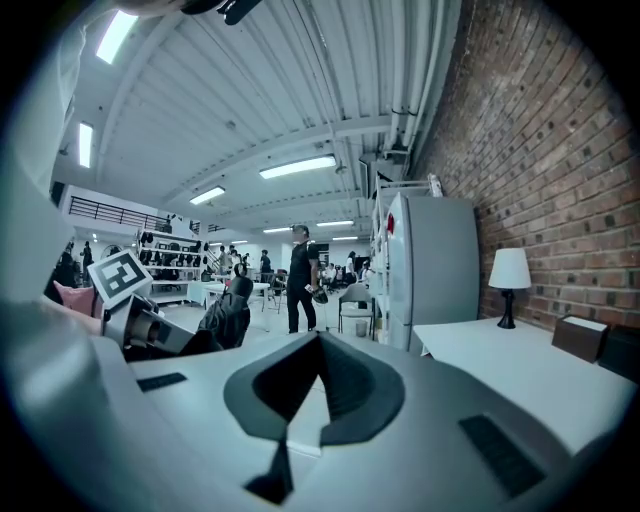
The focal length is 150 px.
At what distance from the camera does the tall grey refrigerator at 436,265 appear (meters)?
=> Seen from the camera, the tall grey refrigerator at 436,265 lies at a depth of 0.798 m.
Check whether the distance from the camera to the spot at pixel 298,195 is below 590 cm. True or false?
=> true
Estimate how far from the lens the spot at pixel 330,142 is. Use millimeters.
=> Relative to the camera, the spot at pixel 330,142 sits at a depth of 2022 mm.
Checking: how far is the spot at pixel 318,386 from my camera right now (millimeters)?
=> The spot at pixel 318,386 sits 1074 mm from the camera.
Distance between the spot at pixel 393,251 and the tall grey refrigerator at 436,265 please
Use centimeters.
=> The segment joining the spot at pixel 393,251 and the tall grey refrigerator at 436,265 has a length of 37.8 cm.
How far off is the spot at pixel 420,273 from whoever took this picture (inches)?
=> In this image, the depth of the spot at pixel 420,273 is roughly 32.3 in.
